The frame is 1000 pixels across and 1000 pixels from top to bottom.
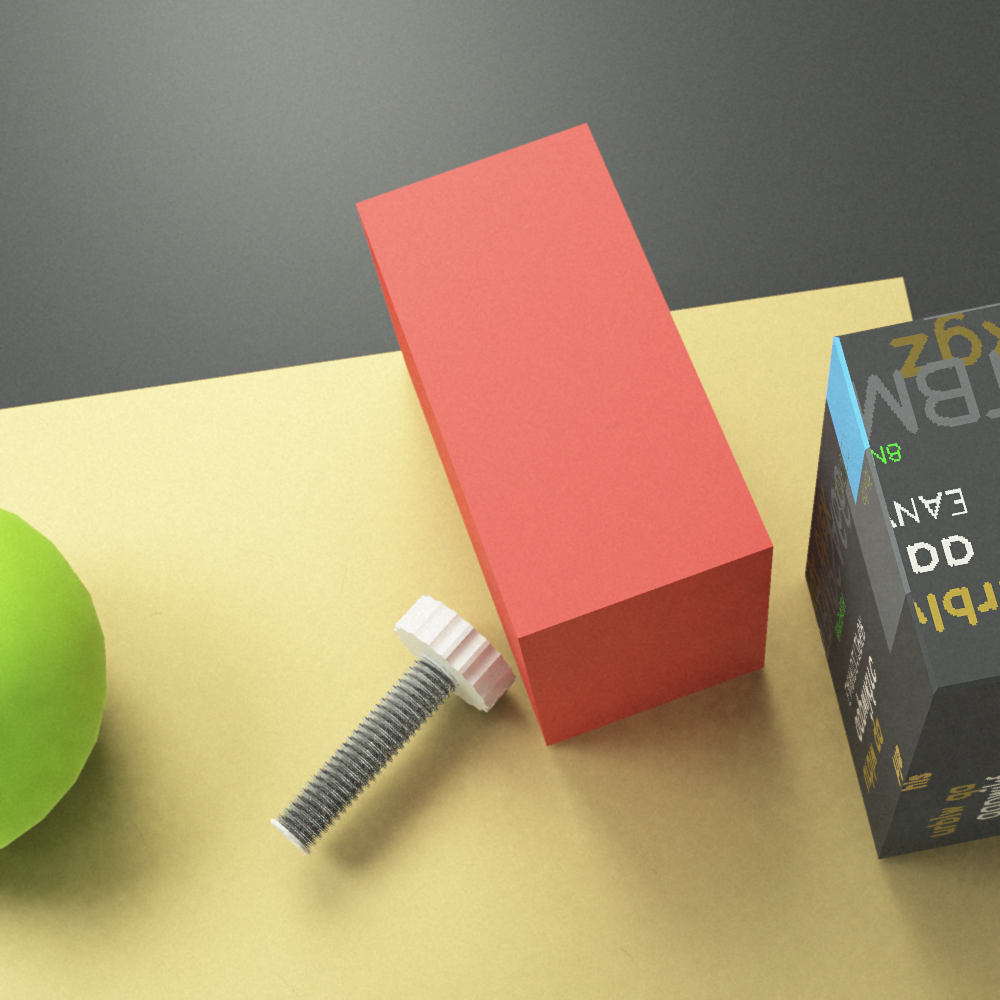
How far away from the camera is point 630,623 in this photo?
1.307 ft

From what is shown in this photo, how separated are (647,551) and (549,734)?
7.3 cm

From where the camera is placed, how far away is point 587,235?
41.9 centimetres

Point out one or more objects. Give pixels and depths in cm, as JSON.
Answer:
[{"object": "block", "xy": [573, 433], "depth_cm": 40.1}]

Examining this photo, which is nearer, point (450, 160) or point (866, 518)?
point (866, 518)

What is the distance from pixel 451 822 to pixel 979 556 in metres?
0.160

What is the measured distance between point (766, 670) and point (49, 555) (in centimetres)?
16.4

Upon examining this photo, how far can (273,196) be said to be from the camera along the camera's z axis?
0.521 m

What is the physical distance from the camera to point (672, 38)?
528mm

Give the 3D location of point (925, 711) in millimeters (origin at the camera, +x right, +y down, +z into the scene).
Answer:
(73, 36, 337)

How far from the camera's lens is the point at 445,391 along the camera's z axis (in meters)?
0.408

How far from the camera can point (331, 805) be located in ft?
1.426

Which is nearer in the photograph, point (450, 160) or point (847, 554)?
point (847, 554)

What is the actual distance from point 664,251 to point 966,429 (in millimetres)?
172

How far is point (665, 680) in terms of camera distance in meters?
0.439

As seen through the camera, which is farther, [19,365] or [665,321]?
[19,365]

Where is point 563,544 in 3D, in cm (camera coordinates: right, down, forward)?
(1.3, 0.9, 39.1)

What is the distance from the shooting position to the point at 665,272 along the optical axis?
0.500 metres
